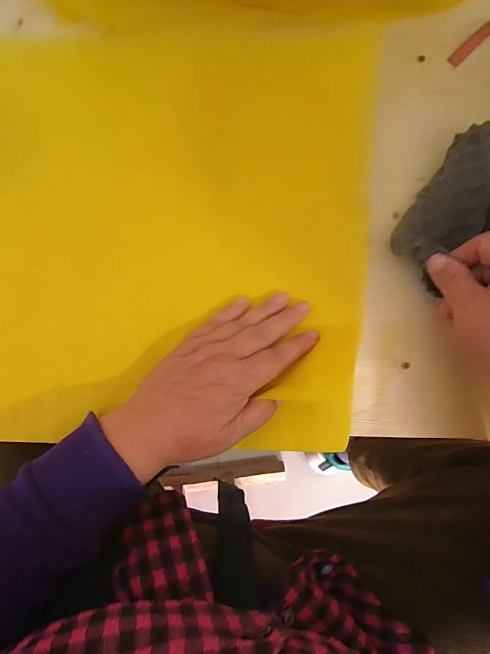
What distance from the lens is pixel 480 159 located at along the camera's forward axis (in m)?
0.30

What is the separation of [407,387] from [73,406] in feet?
0.91

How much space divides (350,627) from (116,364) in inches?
10.64

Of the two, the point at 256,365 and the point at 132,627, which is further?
the point at 256,365

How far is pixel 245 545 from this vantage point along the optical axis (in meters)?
0.29

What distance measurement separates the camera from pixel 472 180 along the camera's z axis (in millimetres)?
301

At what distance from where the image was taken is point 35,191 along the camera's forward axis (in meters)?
0.31

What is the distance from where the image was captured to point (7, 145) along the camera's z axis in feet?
1.01

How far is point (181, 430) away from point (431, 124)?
32.8cm

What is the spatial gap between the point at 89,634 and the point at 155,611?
35mm

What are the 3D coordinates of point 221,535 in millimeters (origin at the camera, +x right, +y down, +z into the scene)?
(-22, 190, 298)

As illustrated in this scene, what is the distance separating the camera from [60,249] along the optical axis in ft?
0.98

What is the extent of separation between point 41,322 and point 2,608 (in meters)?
0.20

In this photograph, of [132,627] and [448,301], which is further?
[448,301]

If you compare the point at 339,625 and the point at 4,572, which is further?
the point at 339,625

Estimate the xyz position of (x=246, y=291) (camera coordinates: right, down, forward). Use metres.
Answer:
(0.000, -0.023, 0.302)

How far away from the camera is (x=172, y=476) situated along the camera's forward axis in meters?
0.66

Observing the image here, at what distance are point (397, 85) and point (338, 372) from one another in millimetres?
252

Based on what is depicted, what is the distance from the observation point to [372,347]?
1.008 ft

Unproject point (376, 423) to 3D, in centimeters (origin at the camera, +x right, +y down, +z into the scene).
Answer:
(11.1, 8.7, 30.6)

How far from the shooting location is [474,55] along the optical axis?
35.5 centimetres

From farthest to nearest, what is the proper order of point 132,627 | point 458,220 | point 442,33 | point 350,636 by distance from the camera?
point 442,33, point 458,220, point 350,636, point 132,627

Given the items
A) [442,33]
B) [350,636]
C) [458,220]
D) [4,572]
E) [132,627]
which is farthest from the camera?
[442,33]
